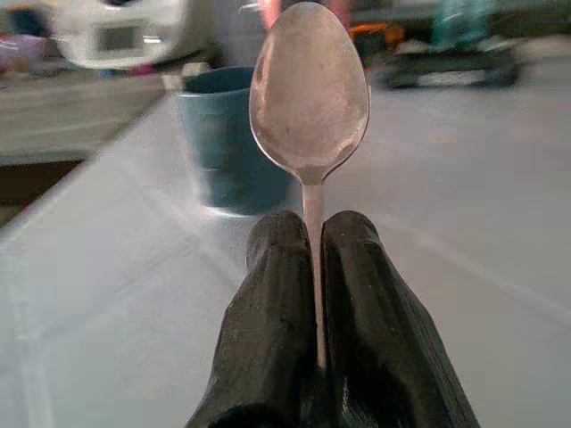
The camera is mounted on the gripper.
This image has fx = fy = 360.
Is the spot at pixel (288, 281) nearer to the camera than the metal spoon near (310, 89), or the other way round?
the spot at pixel (288, 281)
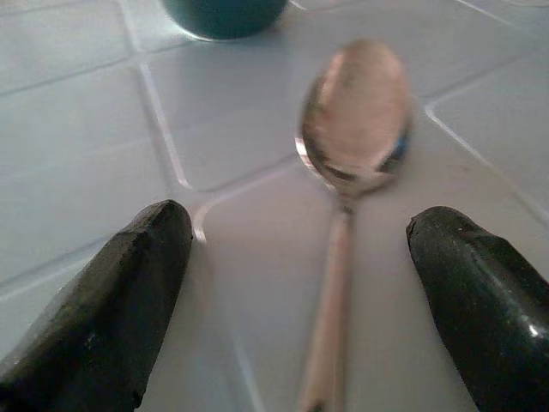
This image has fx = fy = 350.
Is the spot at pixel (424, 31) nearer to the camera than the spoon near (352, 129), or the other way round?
the spoon near (352, 129)
